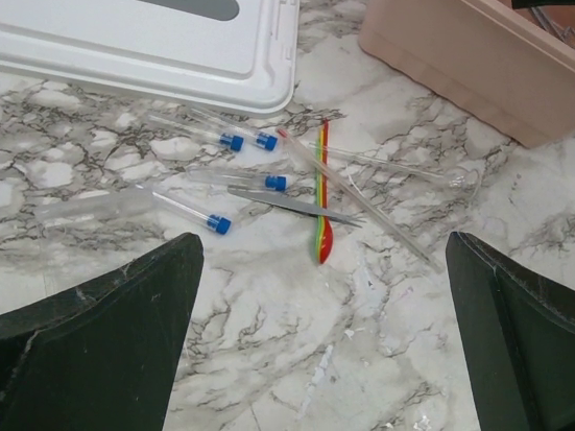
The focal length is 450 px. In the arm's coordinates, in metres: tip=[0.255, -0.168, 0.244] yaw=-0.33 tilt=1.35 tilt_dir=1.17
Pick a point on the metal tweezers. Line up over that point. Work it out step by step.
Metal tweezers: pixel (278, 200)
Spot straight below the gripper: (237, 338)
Error right in the picture ≈ 0.023 m
Error up in the picture ≈ 0.116 m
Picture right, in the arm's axes = (cos(yaw), sin(yaw)) = (cos(-0.33), sin(-0.33)) = (0.946, -0.324)
Picture up, in the arm's axes = (-sin(yaw), cos(yaw)) = (0.324, 0.946)
Move = error right × picture right + error up × picture up = 0.023 × (0.946, -0.324) + 0.116 × (0.324, 0.946) = (0.059, 0.102) m
Target = tip + move = (0.255, -0.168) + (0.059, 0.102) = (0.314, -0.066) m
Length of the move = √(0.059² + 0.102²) = 0.118 m
Lined up before moving (within 0.02 m)? 0.118 ≥ 0.02, so no
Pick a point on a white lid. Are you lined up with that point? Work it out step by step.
White lid: pixel (161, 14)
Spot straight below the gripper: (237, 338)
Error right in the picture ≈ -0.102 m
Error up in the picture ≈ 0.280 m
Picture right, in the arm's axes = (cos(yaw), sin(yaw)) = (cos(-0.33), sin(-0.33)) = (0.946, -0.324)
Picture up, in the arm's axes = (-sin(yaw), cos(yaw)) = (0.324, 0.946)
Move = error right × picture right + error up × picture up = -0.102 × (0.946, -0.324) + 0.280 × (0.324, 0.946) = (-0.006, 0.298) m
Target = tip + move = (0.255, -0.168) + (-0.006, 0.298) = (0.249, 0.130) m
Length of the move = √((-0.006)² + 0.298²) = 0.298 m
Lined up (within 0.02 m)? 0.298 ≥ 0.02, so no
